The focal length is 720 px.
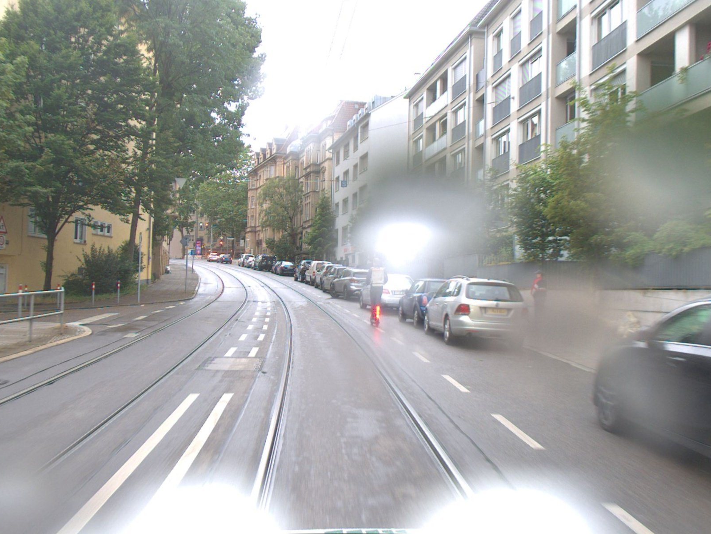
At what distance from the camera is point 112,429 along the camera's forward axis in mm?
6733

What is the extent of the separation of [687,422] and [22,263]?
1313 inches

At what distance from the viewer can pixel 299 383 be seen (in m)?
9.63

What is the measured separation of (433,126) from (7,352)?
44014 mm

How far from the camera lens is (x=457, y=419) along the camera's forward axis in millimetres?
7516

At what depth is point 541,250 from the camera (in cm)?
2277

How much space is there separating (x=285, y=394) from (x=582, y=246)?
46.1 ft

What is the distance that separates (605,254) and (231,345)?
1122cm

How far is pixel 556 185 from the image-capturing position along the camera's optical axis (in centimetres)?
2155

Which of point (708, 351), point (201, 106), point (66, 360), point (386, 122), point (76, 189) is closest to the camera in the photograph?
point (708, 351)

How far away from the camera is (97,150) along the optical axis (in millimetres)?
32952

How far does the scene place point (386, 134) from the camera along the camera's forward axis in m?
66.5

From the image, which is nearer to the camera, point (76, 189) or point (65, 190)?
point (65, 190)

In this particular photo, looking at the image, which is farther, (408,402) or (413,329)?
(413,329)

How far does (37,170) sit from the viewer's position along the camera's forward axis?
28.3 m

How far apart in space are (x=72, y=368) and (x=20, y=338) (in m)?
4.43

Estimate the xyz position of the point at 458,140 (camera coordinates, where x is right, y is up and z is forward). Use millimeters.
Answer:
(6747, 7848, 47007)

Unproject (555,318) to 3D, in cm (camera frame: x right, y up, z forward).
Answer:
(634, -155, 2287)

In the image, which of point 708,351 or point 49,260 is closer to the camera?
point 708,351

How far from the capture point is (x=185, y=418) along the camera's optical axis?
7353 millimetres

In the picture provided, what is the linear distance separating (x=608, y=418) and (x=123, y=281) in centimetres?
3235

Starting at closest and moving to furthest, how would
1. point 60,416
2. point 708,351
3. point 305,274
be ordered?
point 708,351
point 60,416
point 305,274

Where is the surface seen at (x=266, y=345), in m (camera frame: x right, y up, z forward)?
(-1.83, -1.52, 14.72)
